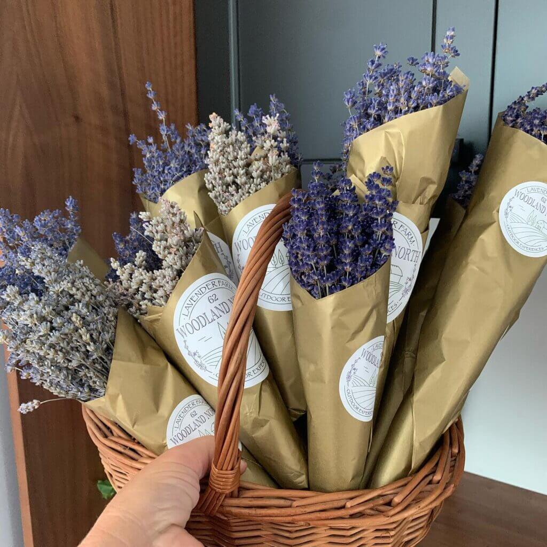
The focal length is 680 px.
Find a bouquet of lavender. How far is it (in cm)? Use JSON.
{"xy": [410, 148], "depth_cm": 53.9}
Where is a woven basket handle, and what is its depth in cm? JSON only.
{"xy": [237, 361], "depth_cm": 48.4}
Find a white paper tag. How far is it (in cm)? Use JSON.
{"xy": [211, 329], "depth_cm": 56.0}
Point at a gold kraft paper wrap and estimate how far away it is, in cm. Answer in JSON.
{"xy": [413, 328], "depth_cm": 61.7}
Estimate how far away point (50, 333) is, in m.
0.528
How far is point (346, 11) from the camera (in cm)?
76.6
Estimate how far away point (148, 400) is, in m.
0.557
